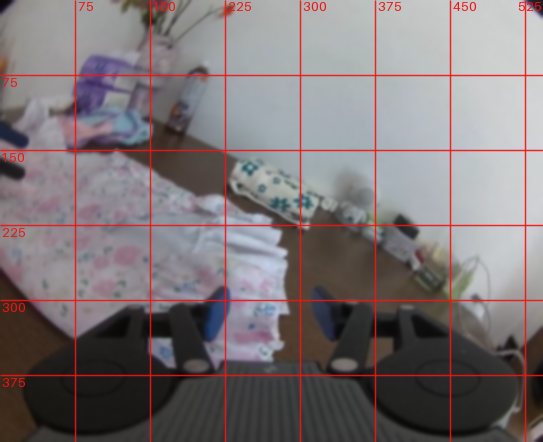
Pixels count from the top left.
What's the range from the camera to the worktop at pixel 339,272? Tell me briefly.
Looks like 38.9 centimeters.
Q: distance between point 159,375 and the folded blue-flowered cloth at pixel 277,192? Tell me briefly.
About 41.4 centimeters.
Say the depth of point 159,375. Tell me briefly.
The depth is 4.9 centimeters.
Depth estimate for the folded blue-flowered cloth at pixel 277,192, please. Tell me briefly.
44.8 centimeters, roughly.
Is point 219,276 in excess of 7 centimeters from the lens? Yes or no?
Yes
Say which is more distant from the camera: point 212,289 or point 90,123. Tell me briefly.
Point 90,123 is more distant.
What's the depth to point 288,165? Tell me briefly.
Somewhere near 66.6 centimeters.
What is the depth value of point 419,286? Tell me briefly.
Close to 51.9 centimeters.
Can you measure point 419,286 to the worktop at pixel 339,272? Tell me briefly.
Close to 28.3 centimeters.
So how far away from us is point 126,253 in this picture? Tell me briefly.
About 17.5 centimeters from the camera.
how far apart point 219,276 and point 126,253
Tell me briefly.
Estimated: 8.0 centimeters.
